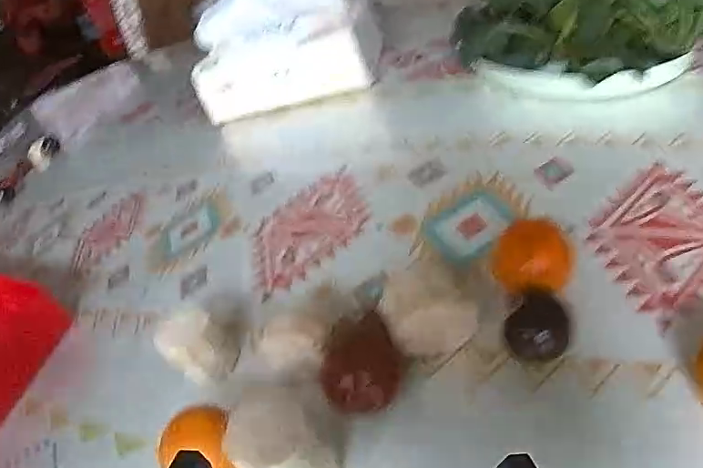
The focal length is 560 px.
(1) How far off is the dark purple fruit located at column 535, row 325 from whoever took this picture?
Solution: The camera is 186 millimeters from the dark purple fruit located at column 535, row 325.
(2) distance camera the orange
Solution: 201 millimeters, roughly.
(3) Estimate, in the real 3D scene, the distance from the white tissue pack located at column 282, row 38 to the dark red fruit located at column 361, row 367.
Solution: Somewhere around 298 millimeters.
(4) For my lab report, what is the width of the dark red fruit located at column 361, row 367?
Solution: Roughly 31 millimeters.
(5) Between the dark red fruit located at column 361, row 367 and the white tissue pack, which is nearer the lens?
Solution: The dark red fruit is closer to the camera.
